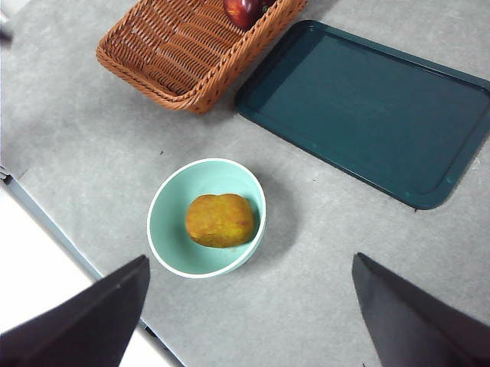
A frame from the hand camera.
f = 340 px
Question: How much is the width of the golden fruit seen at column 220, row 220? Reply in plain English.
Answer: Side to side, the width of the golden fruit seen at column 220, row 220 is about 6.9 centimeters.

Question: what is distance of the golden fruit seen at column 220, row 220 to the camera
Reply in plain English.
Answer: Looking through the camera, the golden fruit seen at column 220, row 220 is about 33.4 centimeters away.

